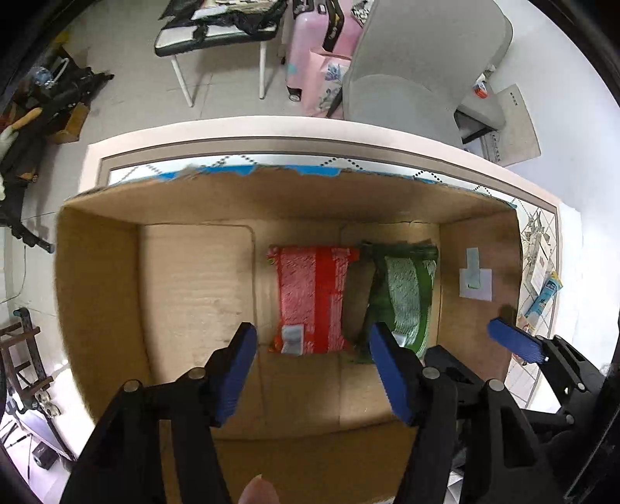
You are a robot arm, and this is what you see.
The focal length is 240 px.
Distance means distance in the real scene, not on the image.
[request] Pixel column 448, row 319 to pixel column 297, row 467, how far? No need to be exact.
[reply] 22 centimeters
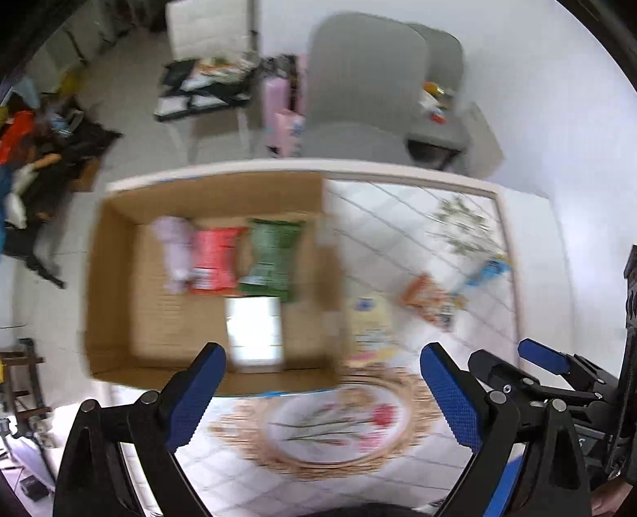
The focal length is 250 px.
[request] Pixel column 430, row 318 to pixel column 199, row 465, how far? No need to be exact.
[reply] 44 centimeters
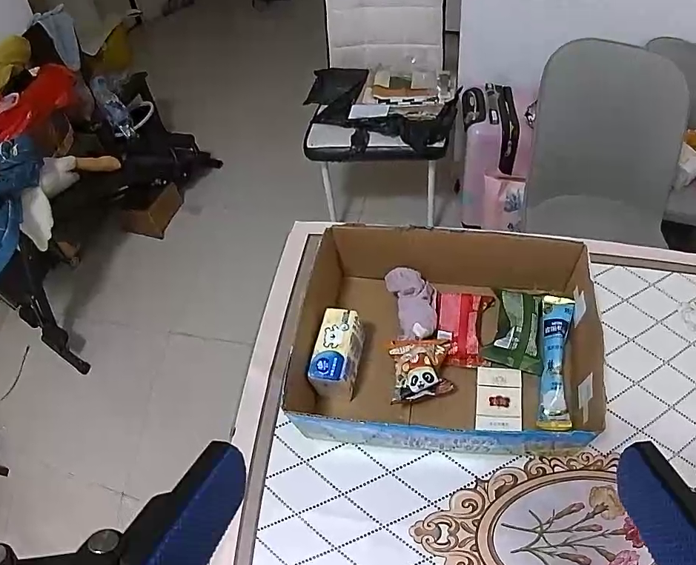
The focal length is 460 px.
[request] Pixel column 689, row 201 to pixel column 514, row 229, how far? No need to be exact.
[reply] 54 centimeters
